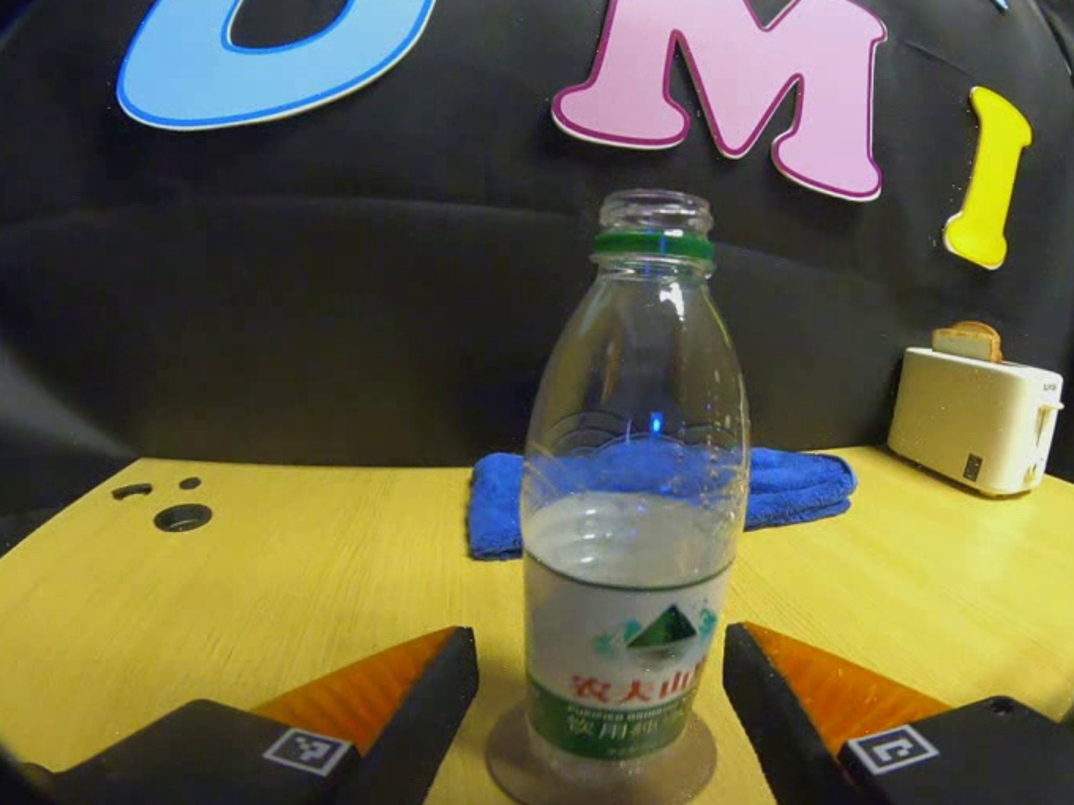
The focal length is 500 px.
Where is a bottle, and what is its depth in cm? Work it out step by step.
Position in the image: (638, 420)
Opposite edges: (522, 496), (742, 515)
Size in pixels = √((742 − 522)² + (515 − 496)²) = 221 px
True size ≈ 5.6 cm
Depth = focal length × true size / size in pixels = 500 × 5.6 / 221 = 12.7 cm
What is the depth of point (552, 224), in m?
0.390
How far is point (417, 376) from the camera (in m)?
0.422
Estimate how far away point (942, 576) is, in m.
0.299
